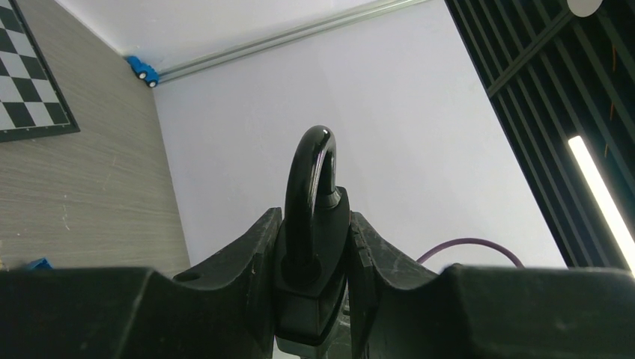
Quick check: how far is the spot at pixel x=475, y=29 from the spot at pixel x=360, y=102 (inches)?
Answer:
37.3 inches
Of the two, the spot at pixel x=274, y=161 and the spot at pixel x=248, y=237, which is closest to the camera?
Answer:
The spot at pixel x=248, y=237
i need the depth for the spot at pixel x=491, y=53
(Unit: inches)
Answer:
57.0 inches
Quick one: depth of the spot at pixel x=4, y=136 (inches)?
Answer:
16.0 inches
